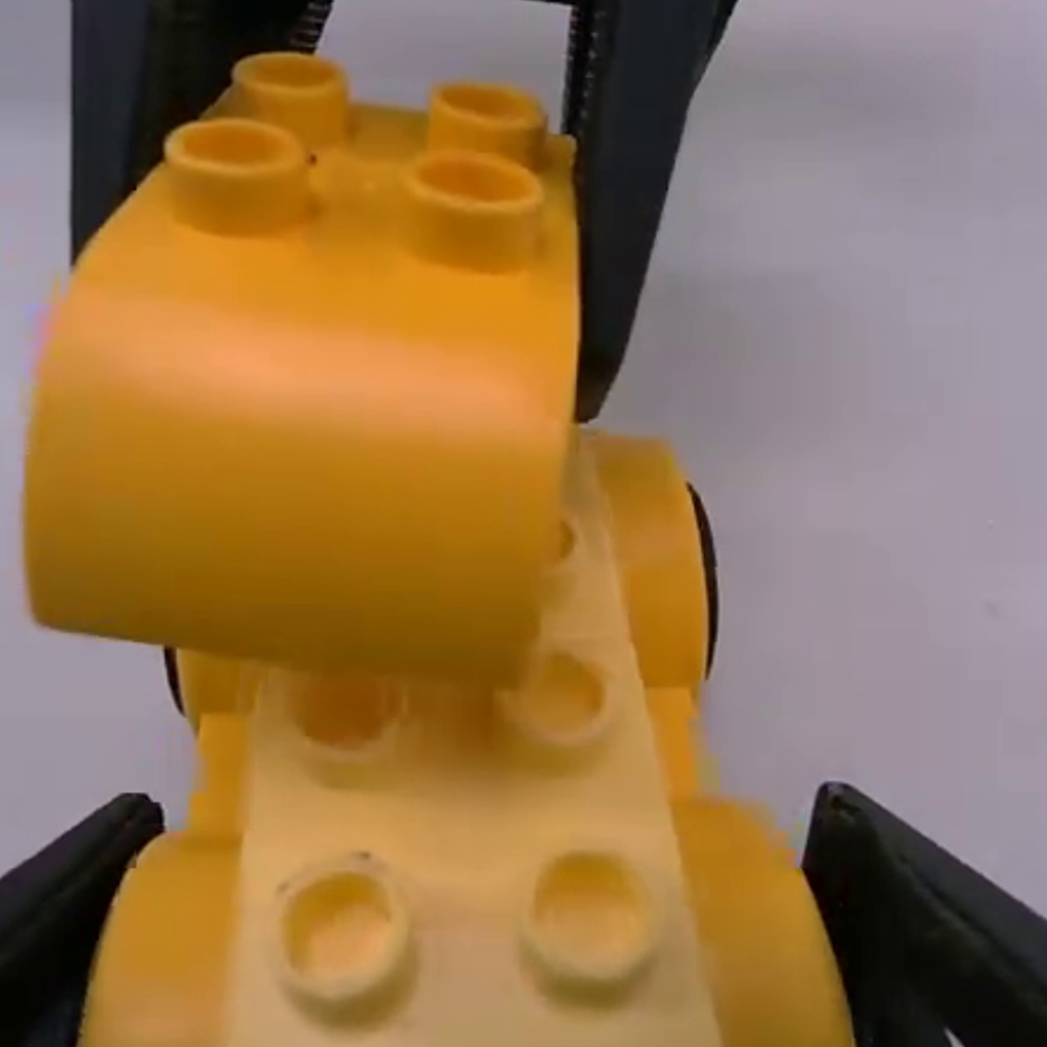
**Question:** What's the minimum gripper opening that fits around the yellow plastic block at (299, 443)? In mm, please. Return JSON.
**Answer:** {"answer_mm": 31}

